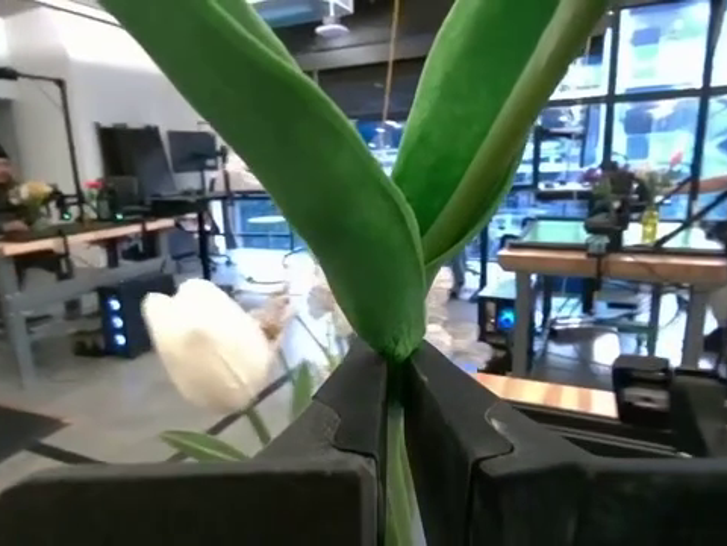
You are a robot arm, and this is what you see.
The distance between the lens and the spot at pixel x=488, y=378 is 81 centimeters.
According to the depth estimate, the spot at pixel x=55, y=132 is 379 centimeters from the camera.
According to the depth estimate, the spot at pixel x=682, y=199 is 227 centimeters from the camera.
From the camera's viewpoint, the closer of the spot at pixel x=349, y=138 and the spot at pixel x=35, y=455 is the spot at pixel x=349, y=138.
